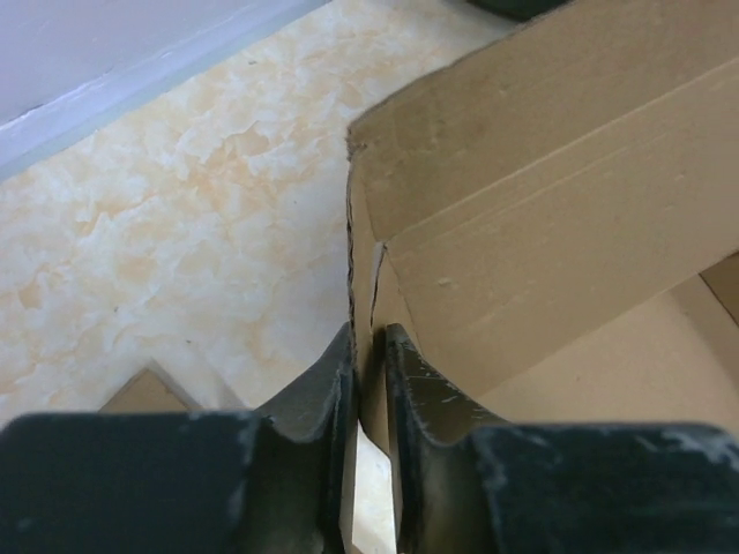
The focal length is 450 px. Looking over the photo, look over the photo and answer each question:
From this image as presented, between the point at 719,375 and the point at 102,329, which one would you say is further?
the point at 719,375

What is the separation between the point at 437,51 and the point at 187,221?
281 mm

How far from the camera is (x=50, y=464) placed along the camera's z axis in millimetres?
32

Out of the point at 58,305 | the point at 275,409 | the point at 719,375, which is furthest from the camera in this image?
the point at 719,375

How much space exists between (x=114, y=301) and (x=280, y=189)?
0.152m

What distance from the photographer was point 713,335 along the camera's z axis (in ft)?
1.195

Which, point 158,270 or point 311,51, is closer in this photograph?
point 158,270

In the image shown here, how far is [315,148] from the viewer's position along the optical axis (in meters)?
0.388

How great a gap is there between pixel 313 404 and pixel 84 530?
0.056m

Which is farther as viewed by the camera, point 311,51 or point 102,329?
point 311,51

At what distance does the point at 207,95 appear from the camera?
0.386 meters

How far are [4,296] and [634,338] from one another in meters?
0.480

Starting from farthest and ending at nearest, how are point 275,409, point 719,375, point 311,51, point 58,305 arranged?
point 311,51 > point 719,375 > point 58,305 > point 275,409

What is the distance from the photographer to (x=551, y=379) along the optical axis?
1.144ft

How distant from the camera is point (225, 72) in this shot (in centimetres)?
39.3

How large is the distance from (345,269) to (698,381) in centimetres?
29.6

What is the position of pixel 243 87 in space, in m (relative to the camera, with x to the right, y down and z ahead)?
(-0.116, -0.167, 0.392)

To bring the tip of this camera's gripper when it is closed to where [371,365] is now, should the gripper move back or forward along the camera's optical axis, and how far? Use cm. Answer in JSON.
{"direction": "back", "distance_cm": 2.0}

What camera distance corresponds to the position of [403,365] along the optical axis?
0.350 feet

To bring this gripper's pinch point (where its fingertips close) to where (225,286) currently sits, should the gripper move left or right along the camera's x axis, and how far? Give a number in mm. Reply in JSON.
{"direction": "left", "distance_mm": 117}

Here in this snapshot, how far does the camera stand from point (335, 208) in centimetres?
37.9

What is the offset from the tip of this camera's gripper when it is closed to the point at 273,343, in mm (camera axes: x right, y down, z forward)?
(-79, 31, 194)

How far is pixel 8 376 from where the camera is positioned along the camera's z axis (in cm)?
31.2

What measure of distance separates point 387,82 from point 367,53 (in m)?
0.035

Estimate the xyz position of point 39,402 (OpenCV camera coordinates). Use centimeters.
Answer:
(-23.4, 8.7, 31.1)

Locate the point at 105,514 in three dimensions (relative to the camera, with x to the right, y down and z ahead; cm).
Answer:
(-1.8, 1.6, 3.0)

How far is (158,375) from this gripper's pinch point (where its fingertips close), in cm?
24.4
